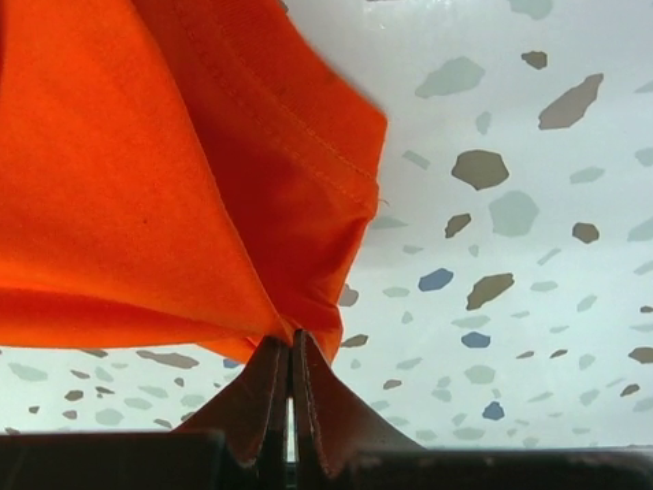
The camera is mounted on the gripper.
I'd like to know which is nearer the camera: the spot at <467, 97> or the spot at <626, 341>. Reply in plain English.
Comparing the spot at <467, 97> with the spot at <626, 341>, the nearer to the camera is the spot at <467, 97>.
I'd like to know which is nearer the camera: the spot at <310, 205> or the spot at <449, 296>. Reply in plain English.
Comparing the spot at <310, 205> with the spot at <449, 296>, the nearer to the camera is the spot at <310, 205>.
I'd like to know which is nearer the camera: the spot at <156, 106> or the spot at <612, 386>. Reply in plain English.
Comparing the spot at <156, 106> with the spot at <612, 386>, the nearer to the camera is the spot at <156, 106>.
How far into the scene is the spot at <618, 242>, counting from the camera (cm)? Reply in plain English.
In camera coordinates, the spot at <618, 242> has a depth of 22.6 cm.
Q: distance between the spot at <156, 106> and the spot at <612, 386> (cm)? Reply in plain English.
The estimated distance from the spot at <612, 386> to the spot at <156, 106> is 27.9 cm.
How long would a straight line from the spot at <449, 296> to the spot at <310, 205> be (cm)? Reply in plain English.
The vector from the spot at <449, 296> to the spot at <310, 205> has a length of 8.9 cm.
